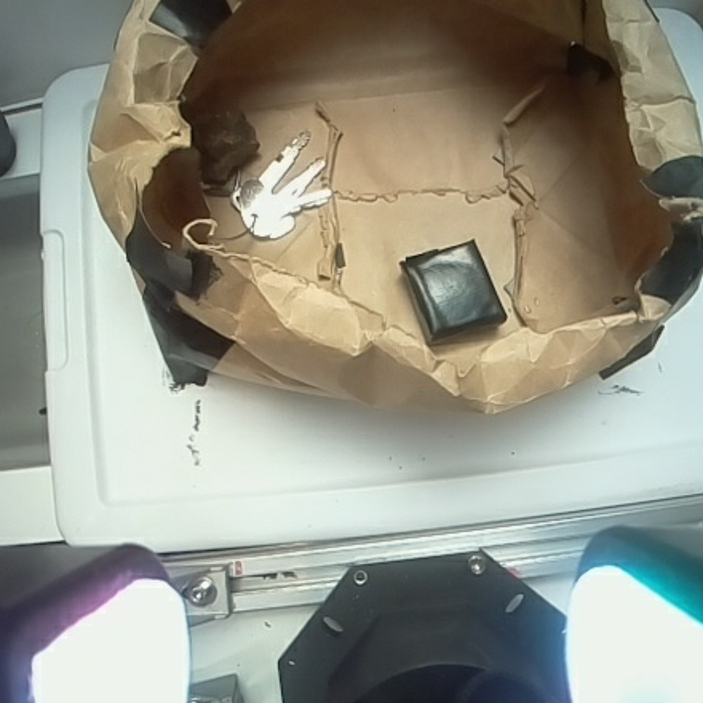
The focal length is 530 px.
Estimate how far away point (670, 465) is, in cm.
28.3
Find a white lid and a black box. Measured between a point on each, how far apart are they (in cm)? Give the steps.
White lid: at (403, 456), depth ≈ 28.9 cm
Black box: at (451, 291), depth ≈ 27.6 cm
Difference in the image plane ≈ 9.1 cm
Depth difference = 28.9 − 27.6 = 1.3 cm
Total distance = √(difference in the image plane² + depth difference²) = √(9.1² + 1.3²) = 9.2 cm
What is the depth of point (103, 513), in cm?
29.3
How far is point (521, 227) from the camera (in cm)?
29.4
